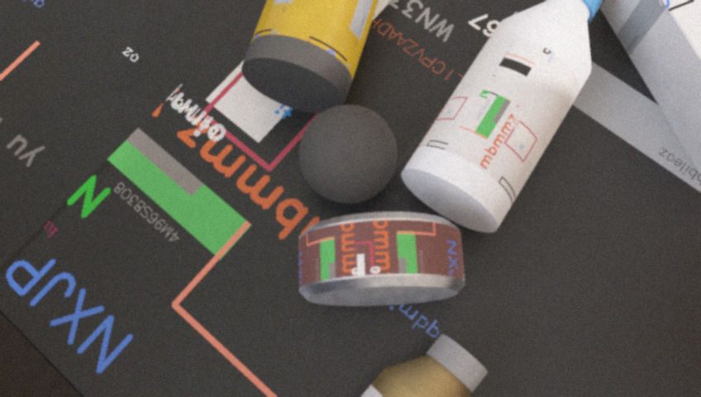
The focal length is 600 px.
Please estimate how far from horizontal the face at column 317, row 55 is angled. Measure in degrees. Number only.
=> 29
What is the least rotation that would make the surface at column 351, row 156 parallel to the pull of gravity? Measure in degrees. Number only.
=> 67
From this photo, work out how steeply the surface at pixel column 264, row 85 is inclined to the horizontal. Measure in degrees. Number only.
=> 90
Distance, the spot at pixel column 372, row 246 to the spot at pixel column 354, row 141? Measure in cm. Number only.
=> 7.0
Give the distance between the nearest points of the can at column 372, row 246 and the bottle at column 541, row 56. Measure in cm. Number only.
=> 1.5
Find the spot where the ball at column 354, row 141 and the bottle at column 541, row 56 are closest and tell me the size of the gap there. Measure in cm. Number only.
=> 0.5
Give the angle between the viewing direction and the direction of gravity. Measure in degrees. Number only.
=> 17
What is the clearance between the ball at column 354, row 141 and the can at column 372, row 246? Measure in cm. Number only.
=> 2.1
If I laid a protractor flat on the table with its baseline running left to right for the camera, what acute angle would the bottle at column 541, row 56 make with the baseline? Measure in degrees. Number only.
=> 57
